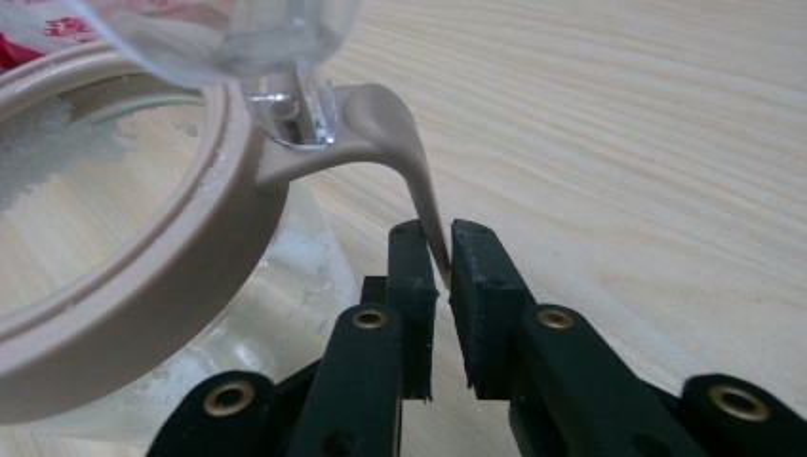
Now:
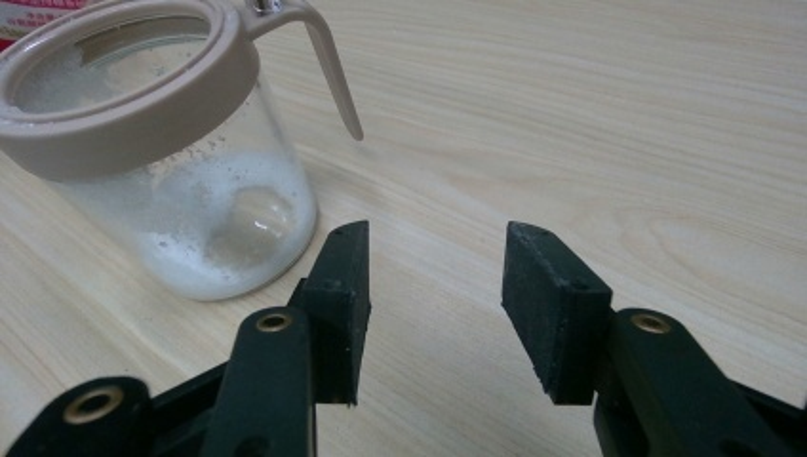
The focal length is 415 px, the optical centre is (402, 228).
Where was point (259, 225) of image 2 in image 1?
hidden
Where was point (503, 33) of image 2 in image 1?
[662, 39]
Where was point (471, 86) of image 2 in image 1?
[619, 121]
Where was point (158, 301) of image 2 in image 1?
hidden
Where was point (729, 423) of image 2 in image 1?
on the gripper
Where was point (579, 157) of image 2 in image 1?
[805, 261]
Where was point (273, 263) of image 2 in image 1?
hidden
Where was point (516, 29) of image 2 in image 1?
[682, 34]
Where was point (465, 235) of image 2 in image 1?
hidden
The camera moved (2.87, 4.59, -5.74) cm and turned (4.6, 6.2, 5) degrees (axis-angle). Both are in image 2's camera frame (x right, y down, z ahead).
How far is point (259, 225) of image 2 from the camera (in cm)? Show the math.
Same point in image 1: hidden, so can't triangulate
Depth by eye: about 15.5 cm
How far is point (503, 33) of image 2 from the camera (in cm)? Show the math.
Same point in image 1: (662, 39)
Lens distortion: small
With the camera's turn undone = (662, 39) rotated by (-4.6, -6.2, -5) degrees = (582, 69)
Parallax in x = 582 - 503 = 79 px
Pixels from centre = 582 - 402 = 180 px
Depth = (focal length * move right - pixels from centre * move ahead) / parallax = (415 * 2.87 - 180 * (-5.74)) / 79 = (1191.05 - (-1033.2)) / 79 = 2224.25 / 79 = 28.2 cm
